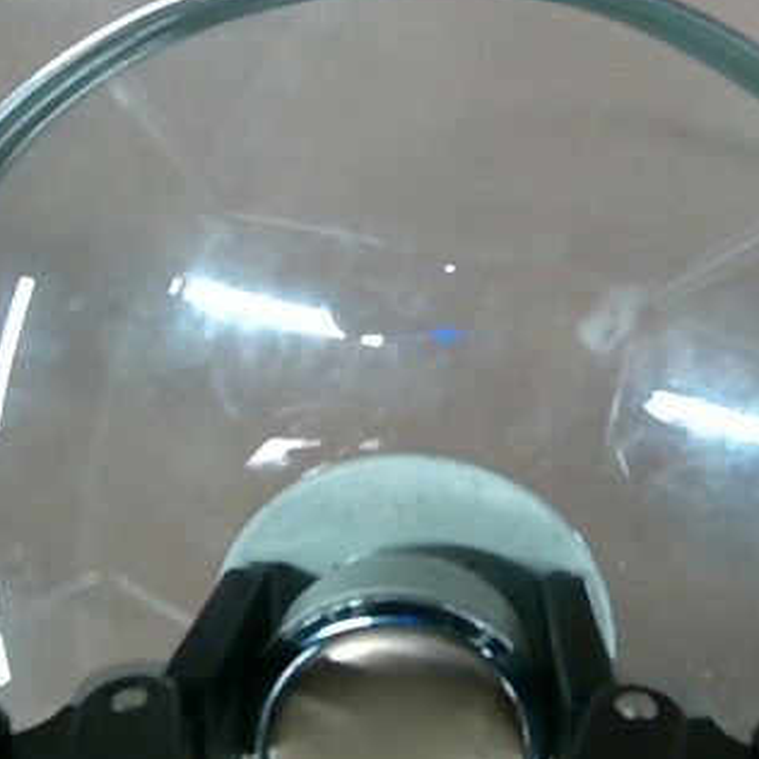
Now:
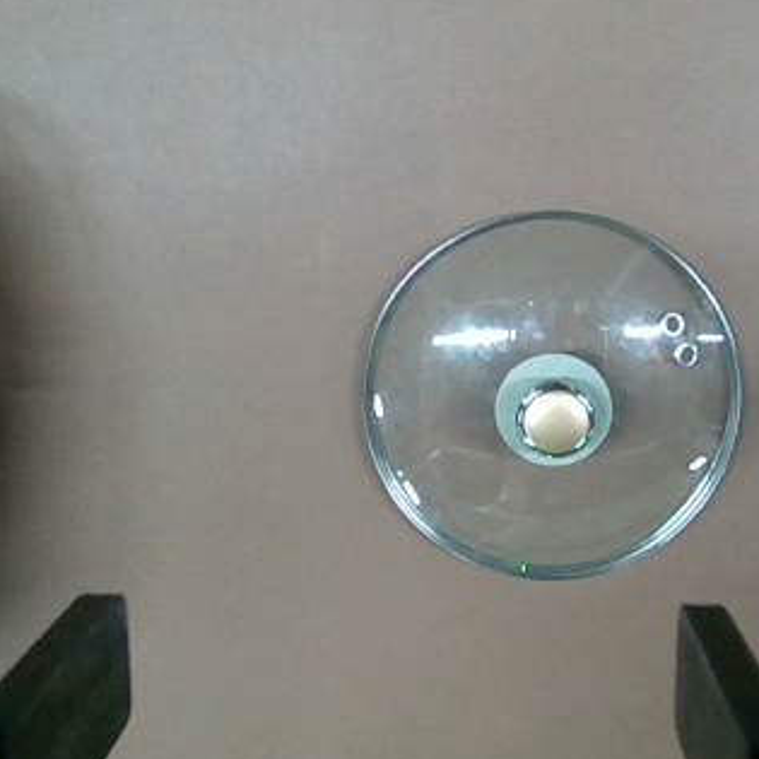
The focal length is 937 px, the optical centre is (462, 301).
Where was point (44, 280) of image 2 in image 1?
out of view
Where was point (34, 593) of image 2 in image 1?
out of view
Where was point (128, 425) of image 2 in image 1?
out of view
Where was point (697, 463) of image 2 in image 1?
hidden
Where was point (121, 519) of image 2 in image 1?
out of view
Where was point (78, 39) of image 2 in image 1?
out of view
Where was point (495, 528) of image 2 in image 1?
hidden
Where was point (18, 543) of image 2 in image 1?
out of view
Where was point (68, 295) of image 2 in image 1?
out of view
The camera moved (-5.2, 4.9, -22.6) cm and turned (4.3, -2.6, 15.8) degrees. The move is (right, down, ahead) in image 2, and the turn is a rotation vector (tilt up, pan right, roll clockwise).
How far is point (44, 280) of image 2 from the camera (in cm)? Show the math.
Match in image 1: out of view, so can't triangulate
Depth by eye ≈ 60.2 cm
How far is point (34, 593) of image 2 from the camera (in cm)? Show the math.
Match in image 1: out of view, so can't triangulate
Depth by eye ≈ 63.2 cm
